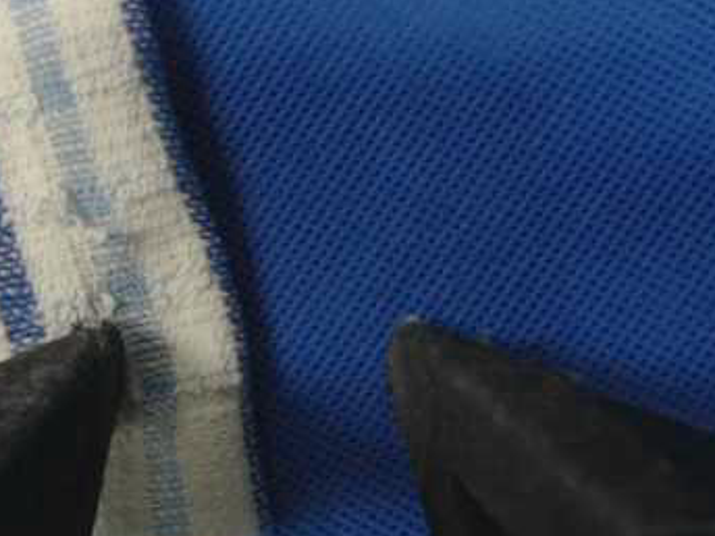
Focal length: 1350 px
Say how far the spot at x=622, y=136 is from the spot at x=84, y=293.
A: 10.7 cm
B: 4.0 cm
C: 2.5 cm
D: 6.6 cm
D
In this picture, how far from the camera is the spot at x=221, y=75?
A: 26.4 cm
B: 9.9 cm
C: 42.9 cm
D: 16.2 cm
D
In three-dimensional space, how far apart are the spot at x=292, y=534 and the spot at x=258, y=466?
0.9 cm.
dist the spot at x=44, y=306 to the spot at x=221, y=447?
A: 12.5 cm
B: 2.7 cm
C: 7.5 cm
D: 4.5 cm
B
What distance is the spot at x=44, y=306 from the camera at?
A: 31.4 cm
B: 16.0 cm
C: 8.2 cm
B
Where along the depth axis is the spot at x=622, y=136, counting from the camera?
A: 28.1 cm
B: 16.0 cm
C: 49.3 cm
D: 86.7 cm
B
